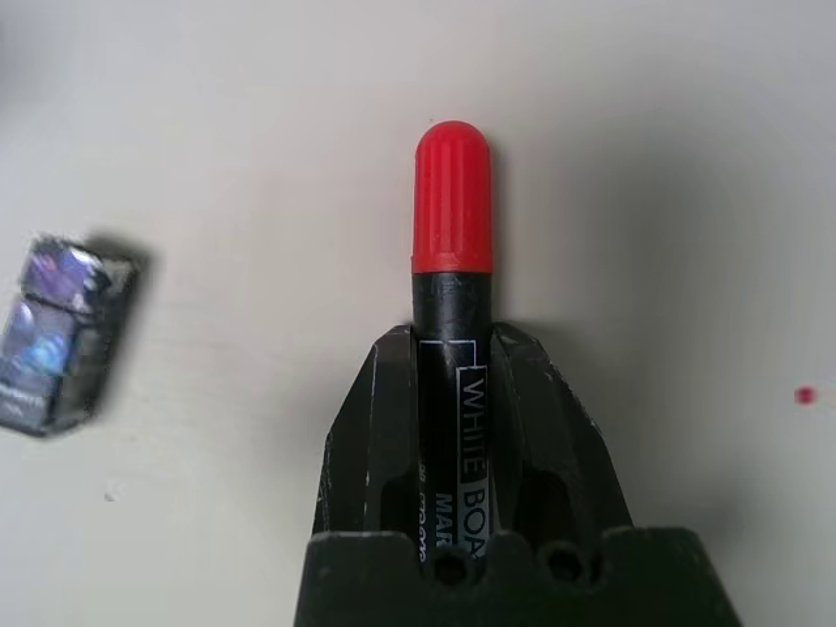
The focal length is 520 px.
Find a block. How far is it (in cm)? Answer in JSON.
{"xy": [60, 337], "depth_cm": 11.2}
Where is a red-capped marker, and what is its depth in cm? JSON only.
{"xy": [452, 196], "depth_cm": 11.3}
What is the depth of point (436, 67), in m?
0.12
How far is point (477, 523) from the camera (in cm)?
11.1
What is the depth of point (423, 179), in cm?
11.7
